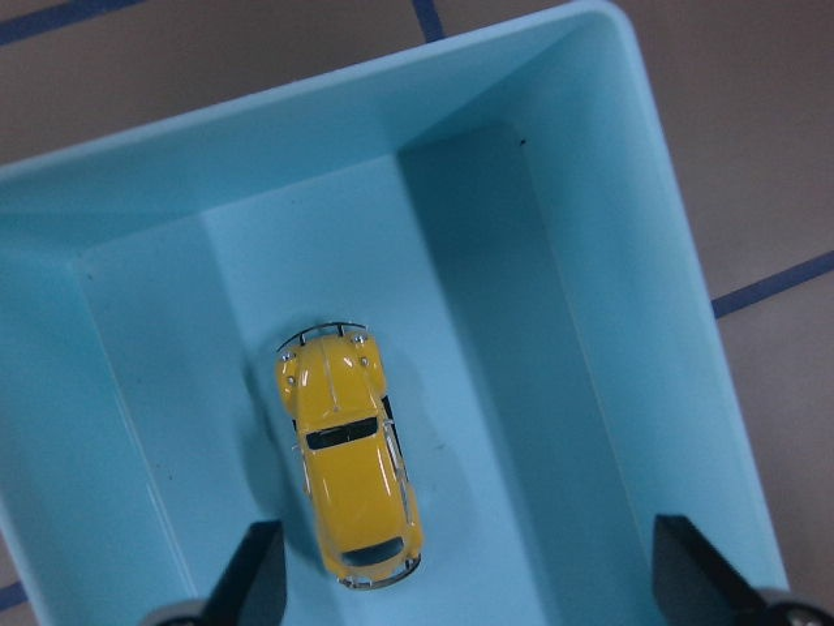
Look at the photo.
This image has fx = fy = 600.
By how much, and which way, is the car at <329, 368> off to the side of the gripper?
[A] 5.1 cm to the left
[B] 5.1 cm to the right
A
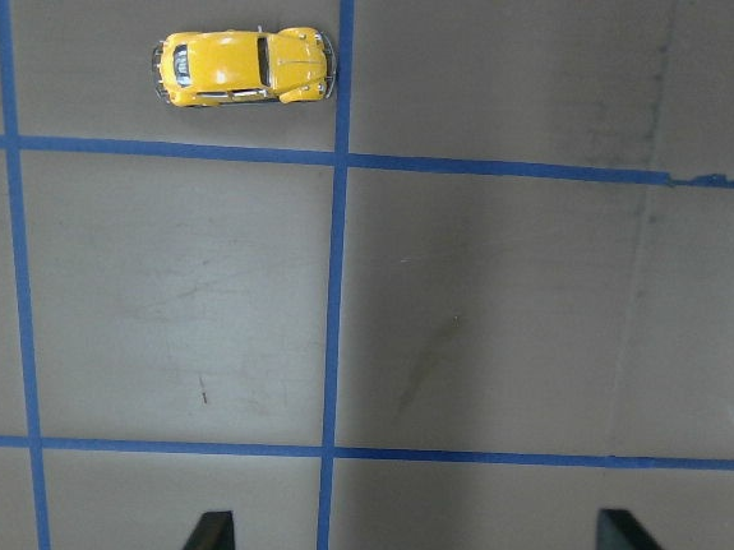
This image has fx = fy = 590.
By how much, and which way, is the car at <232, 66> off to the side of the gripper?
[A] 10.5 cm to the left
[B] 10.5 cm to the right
A
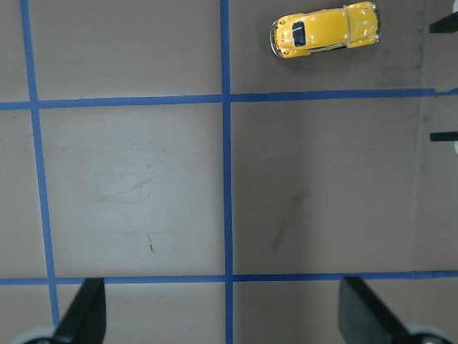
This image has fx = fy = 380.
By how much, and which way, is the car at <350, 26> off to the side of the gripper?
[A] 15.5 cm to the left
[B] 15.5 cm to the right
B
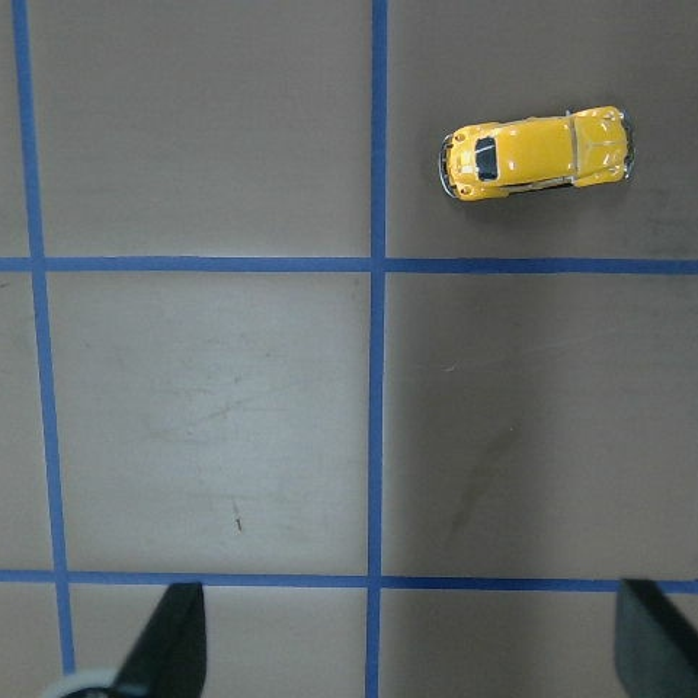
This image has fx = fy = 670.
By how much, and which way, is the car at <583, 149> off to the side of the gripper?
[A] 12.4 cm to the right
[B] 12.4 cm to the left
A
